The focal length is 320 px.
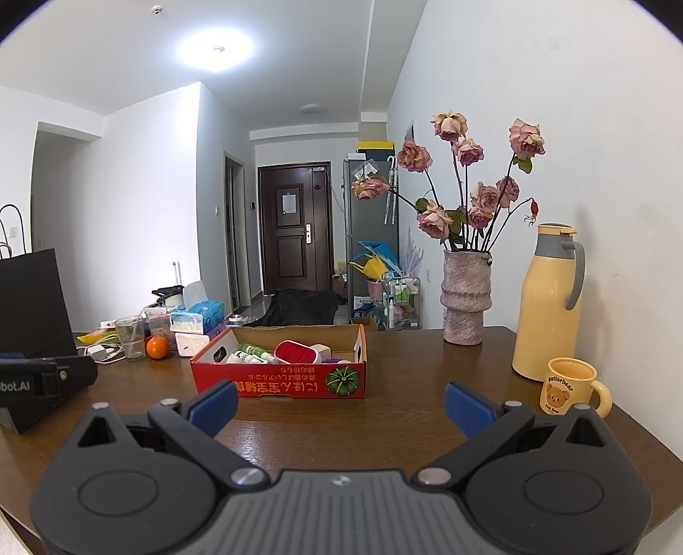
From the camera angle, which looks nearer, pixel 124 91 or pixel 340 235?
pixel 124 91

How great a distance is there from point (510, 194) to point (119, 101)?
3788 millimetres

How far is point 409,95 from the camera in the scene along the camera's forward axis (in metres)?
2.160

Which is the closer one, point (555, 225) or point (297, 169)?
point (555, 225)

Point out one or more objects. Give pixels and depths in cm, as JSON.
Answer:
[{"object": "bear-printed mug", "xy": [570, 387], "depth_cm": 39.8}, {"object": "yellow thermos", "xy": [549, 308], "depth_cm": 51.6}]

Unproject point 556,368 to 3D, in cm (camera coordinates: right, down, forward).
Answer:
(37.9, 10.7, 46.6)

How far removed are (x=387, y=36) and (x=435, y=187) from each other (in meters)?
1.353

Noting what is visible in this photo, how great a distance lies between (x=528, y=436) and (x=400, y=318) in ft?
7.564

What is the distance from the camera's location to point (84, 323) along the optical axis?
2.999 meters

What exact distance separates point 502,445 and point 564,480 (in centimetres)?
2.0

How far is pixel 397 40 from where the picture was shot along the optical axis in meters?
1.795

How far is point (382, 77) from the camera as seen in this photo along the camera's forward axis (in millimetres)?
2492

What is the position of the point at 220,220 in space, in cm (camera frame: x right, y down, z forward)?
(-142.6, -102.1, 341.0)

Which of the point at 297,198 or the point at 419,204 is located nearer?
the point at 419,204

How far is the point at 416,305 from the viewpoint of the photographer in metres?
2.364

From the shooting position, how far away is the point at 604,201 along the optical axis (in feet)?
1.561

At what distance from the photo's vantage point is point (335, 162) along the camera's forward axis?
15.182 feet

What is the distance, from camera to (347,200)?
10.500 ft
